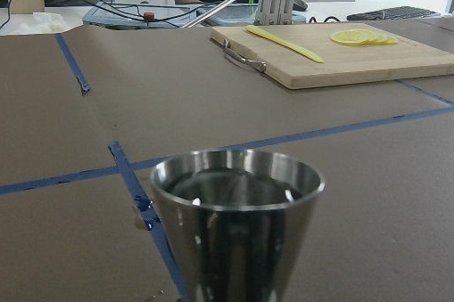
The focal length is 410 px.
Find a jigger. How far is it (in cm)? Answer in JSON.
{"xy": [261, 190], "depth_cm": 13.9}
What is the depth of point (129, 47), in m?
0.61
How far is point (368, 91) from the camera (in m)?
0.52
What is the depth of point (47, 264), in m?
0.23
